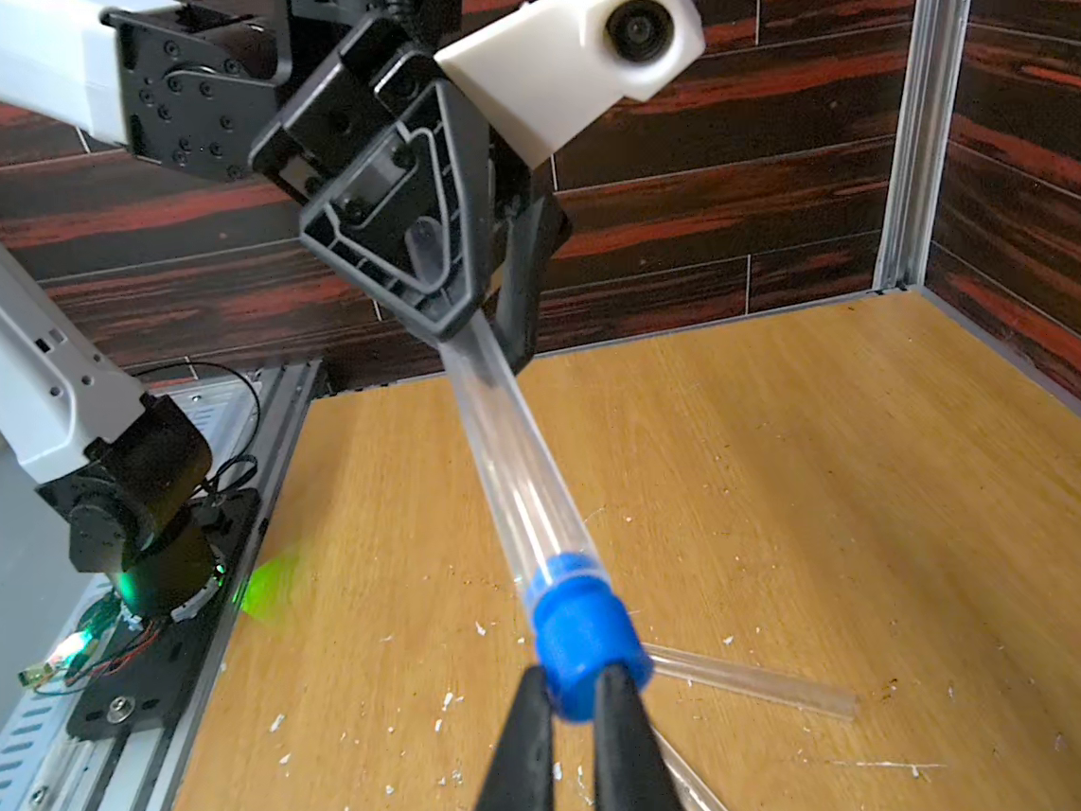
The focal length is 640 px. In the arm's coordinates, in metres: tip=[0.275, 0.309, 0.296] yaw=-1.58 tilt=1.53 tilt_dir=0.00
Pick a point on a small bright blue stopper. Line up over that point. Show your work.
Small bright blue stopper: pixel (577, 631)
Spot straight below the gripper: (563, 696)
Error right in the picture ≈ 0.003 m
Error up in the picture ≈ 0.005 m
Picture right, in the arm's axes = (cos(yaw), sin(yaw)) = (cos(-1.58), sin(-1.58)) = (-0.009, -1.000)
Picture up, in the arm's axes = (-sin(yaw), cos(yaw)) = (1.000, -0.009)
Move = error right * picture right + error up * picture up = 0.003 * (-0.009, -1.000) + 0.005 * (1.000, -0.009) = (0.005, -0.003) m
Target = tip + move = (0.275, 0.309) + (0.005, -0.003) = (0.280, 0.306) m
Distance to move = sqrt(0.005^2 + (-0.003)^2) = 0.006 m
Lined up before moving (within 0.02 m)? 0.006 < 0.02, so yes
